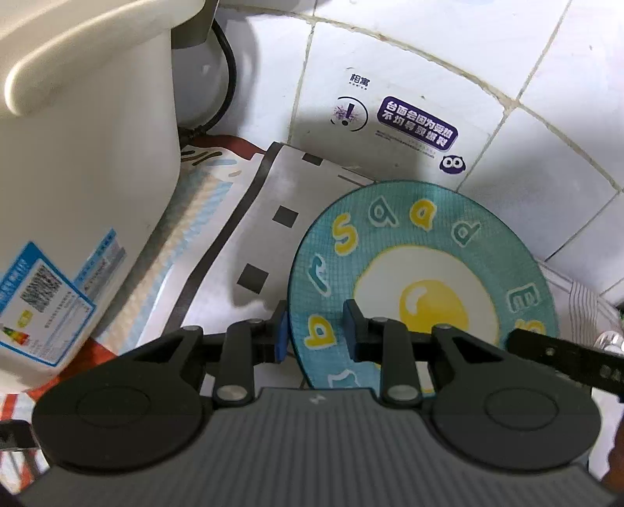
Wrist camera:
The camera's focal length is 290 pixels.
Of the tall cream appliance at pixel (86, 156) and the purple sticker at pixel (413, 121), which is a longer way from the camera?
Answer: The purple sticker.
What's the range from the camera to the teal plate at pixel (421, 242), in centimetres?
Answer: 19.3 cm.
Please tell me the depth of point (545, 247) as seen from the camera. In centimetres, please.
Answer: 24.2 cm.
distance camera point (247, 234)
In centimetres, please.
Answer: 19.0 cm.
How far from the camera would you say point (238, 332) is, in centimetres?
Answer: 9.2 cm.
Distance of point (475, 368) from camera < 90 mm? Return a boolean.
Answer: True
